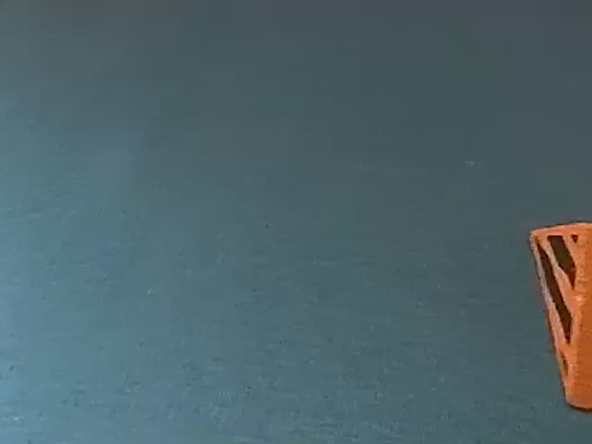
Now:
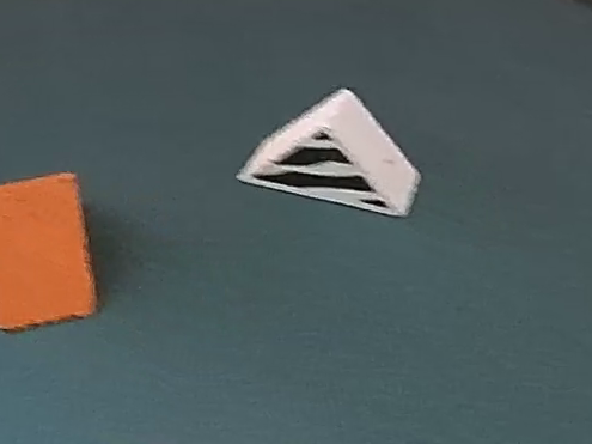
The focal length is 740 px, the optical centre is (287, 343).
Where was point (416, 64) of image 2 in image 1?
out of view
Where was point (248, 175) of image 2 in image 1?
out of view
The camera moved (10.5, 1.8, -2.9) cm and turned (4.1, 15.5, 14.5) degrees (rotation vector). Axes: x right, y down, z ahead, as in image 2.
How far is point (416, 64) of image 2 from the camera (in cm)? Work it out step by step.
Match in image 1: out of view, so can't triangulate
Estimated depth ≈ 33.1 cm
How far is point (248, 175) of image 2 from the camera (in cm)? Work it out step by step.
Match in image 1: out of view, so can't triangulate
Estimated depth ≈ 24.7 cm
